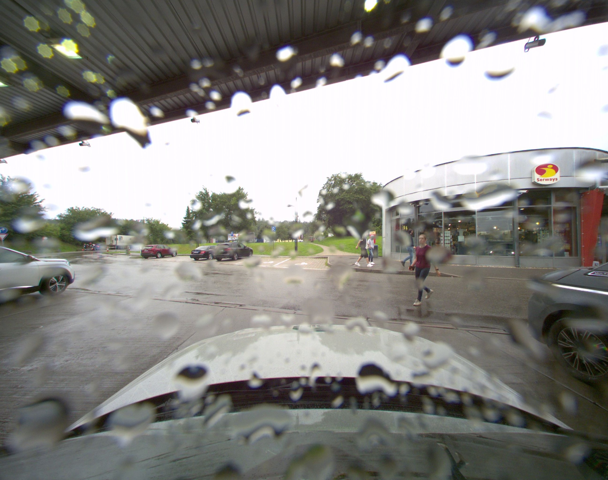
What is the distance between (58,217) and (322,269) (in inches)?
2854

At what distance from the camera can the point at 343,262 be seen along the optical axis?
46.7 feet

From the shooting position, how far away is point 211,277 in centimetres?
1031

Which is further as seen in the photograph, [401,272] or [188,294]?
[401,272]

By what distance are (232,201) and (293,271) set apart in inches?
1663

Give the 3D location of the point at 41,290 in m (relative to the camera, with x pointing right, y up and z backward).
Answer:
(-7.37, -1.42, -6.28)

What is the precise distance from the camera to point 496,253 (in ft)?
38.0

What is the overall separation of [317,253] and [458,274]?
14807 mm

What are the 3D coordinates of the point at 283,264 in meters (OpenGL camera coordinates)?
(-1.75, -1.77, -16.06)

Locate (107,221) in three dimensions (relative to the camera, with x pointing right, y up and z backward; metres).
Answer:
(-54.50, 4.64, -61.83)

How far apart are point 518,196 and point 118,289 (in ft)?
55.4

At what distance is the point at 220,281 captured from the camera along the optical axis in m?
8.95

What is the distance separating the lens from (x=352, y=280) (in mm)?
8662

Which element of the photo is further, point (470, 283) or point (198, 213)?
point (198, 213)

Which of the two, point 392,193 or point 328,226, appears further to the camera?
point 328,226

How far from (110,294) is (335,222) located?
46445mm

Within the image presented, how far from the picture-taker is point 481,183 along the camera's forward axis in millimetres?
11235

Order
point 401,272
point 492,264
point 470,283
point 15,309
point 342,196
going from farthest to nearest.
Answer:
point 342,196 > point 492,264 > point 401,272 > point 470,283 > point 15,309

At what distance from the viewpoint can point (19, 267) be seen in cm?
584

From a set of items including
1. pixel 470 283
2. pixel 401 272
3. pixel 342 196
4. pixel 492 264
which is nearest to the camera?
pixel 470 283

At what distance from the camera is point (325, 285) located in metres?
7.65

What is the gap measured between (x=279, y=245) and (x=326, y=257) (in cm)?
1220

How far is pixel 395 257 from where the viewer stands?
15937 millimetres
